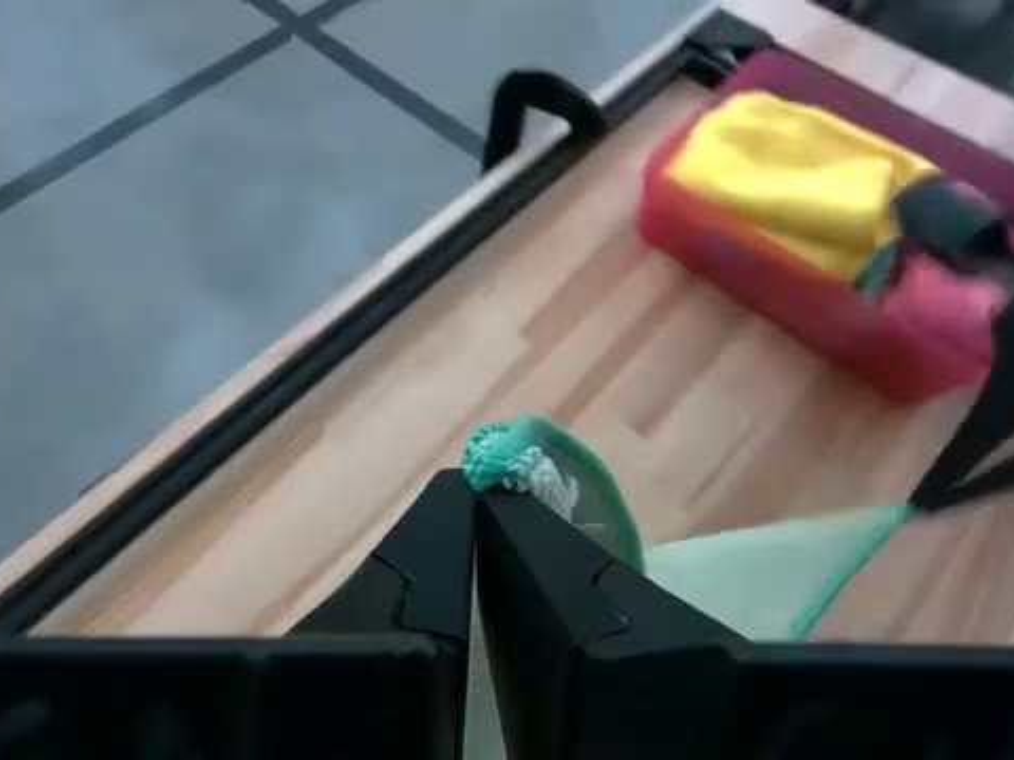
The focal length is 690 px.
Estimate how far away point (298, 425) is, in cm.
44.2
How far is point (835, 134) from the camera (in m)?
0.45
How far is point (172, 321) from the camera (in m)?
1.51
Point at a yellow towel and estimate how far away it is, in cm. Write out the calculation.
Pixel: (776, 159)
Edge pixels: (706, 115), (895, 228)
Span in pixels = √((895 - 706)² + (228 - 115)²) = 220 px
True span ≈ 14.3 cm
Distance from the camera = focal length × true span / span in pixels = 690 × 14.3 / 220 = 44.9 cm
